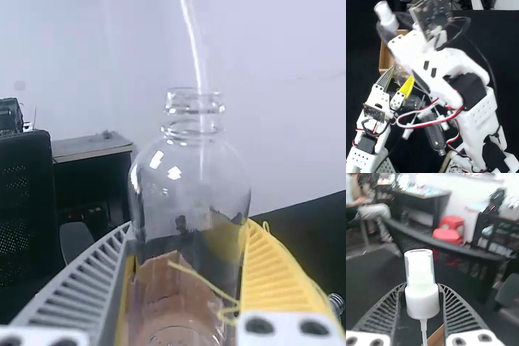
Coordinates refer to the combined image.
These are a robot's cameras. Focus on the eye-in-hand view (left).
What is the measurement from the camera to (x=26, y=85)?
1.293 metres

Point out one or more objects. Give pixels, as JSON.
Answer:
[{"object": "thin dip tube", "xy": [193, 50]}, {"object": "bottle", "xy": [192, 194]}]

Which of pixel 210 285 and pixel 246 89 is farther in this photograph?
pixel 246 89

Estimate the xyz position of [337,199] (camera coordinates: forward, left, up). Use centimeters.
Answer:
(46.0, -23.3, -3.7)

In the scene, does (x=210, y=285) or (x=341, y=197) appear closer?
(x=210, y=285)

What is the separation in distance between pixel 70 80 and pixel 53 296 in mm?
1356

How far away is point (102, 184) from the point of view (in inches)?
55.90

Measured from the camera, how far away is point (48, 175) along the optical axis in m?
0.398

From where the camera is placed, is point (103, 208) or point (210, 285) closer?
point (210, 285)

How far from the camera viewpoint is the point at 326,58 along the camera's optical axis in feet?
2.053

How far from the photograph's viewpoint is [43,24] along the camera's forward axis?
124.6cm

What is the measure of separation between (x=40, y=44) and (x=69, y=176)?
52.0cm

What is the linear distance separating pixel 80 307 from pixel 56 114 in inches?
54.42

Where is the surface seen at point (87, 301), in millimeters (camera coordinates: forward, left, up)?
(87, 22, -33)

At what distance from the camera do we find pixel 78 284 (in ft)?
0.299

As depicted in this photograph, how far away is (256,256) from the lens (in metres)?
0.103

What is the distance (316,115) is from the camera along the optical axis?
0.674 m

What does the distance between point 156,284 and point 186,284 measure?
0.010m
